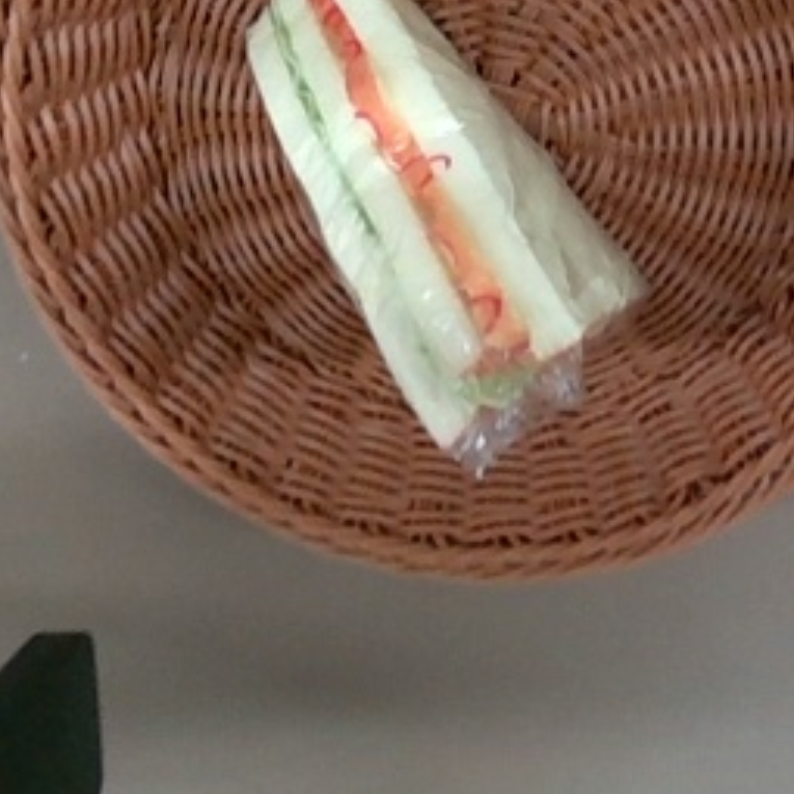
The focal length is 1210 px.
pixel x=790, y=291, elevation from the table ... 0.018 m.
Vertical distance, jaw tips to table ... 0.259 m.
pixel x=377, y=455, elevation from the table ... 0.026 m.
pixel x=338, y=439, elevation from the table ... 0.027 m.
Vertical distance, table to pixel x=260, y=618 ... 0.000 m.
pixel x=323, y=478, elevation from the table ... 0.038 m.
